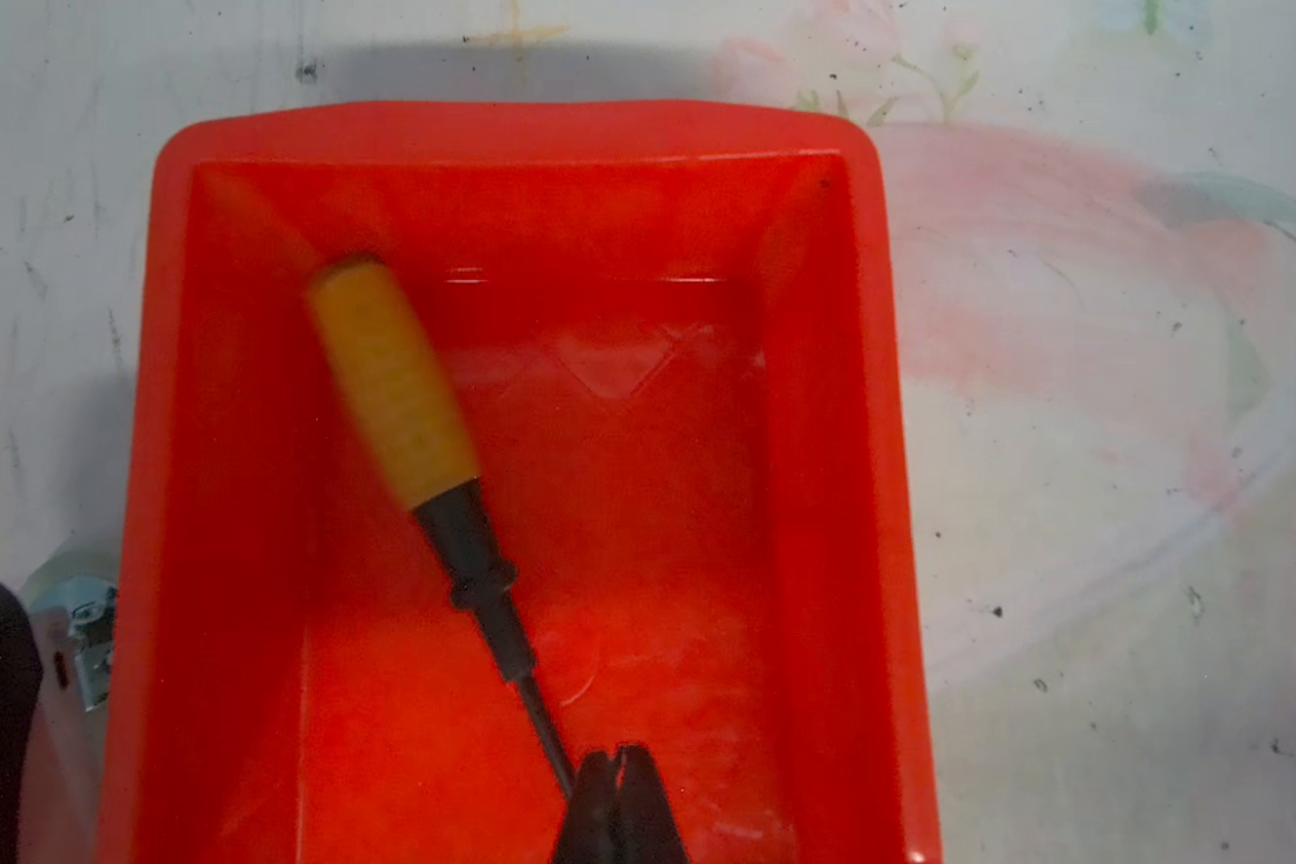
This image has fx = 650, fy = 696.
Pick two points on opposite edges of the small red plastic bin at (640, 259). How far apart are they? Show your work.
Real size ≈ 13.3 cm
Opposite edges: (128, 515), (907, 515)
Size in pixels = 907 - 128 = 779 px
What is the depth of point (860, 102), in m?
0.200
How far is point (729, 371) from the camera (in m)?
0.178
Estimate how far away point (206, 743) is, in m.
0.119
